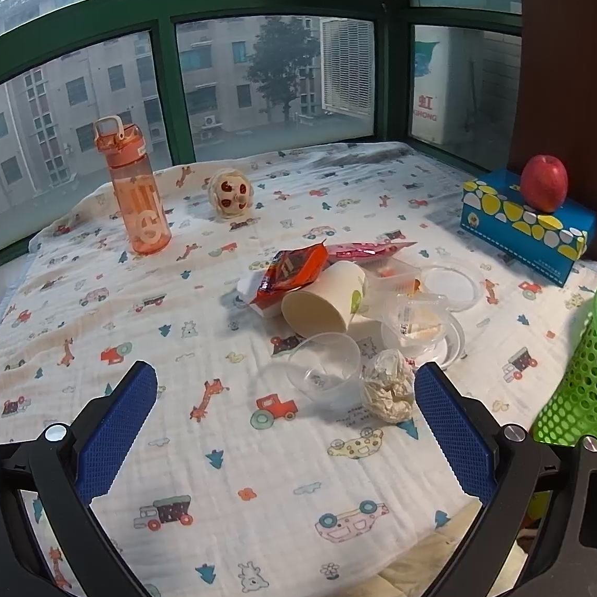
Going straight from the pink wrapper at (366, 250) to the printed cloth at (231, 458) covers 30.8 cm.
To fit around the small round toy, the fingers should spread 8.2 cm.
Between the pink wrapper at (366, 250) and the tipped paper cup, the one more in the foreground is the tipped paper cup.
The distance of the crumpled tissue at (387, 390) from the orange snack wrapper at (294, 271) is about 14.5 cm.
